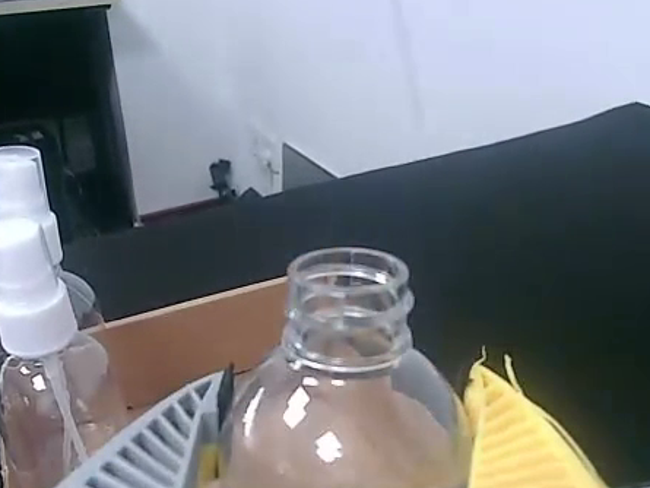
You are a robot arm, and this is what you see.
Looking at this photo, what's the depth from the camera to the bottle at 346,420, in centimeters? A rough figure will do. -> 10 cm
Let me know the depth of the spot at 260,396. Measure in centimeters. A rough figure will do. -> 11 cm
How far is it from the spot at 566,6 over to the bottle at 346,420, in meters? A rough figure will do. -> 0.79 m
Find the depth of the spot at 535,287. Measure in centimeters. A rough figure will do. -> 45 cm
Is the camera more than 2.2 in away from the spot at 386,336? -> yes
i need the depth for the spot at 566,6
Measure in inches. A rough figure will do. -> 31 in
